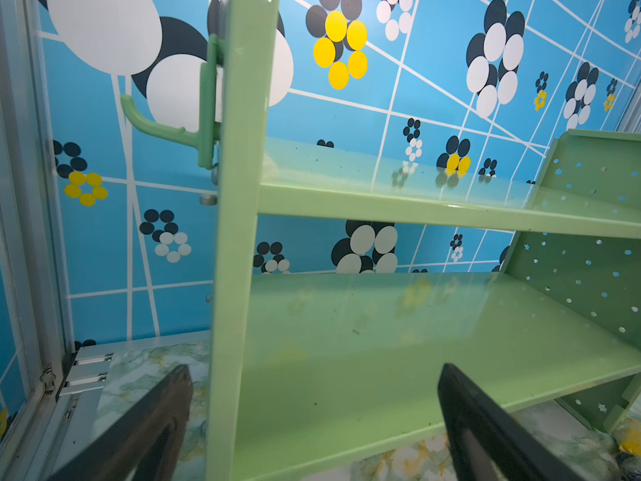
- what depth is the point at [111, 39] at
Options: 25 centimetres | 99 centimetres | 40 centimetres | 63 centimetres
- 25 centimetres
- which one closer to camera, the point at [178, 367] or the point at [367, 311]?
Options: the point at [178, 367] | the point at [367, 311]
- the point at [178, 367]
- Relative to the point at [377, 320], how far back does the point at [601, 152] sit?
Options: 15 centimetres | 8 centimetres
- 8 centimetres
- Depth reading at the point at [244, 252]?
Options: 18 centimetres | 5 centimetres | 9 centimetres
- 9 centimetres
- The point at [228, 335] — depth?
Options: 10 centimetres | 7 centimetres
- 10 centimetres
- I need the actual distance from the point at [111, 39] to the point at [178, 367], not the on-screen one.
Options: 131 centimetres | 32 centimetres | 65 centimetres | 16 centimetres
- 32 centimetres
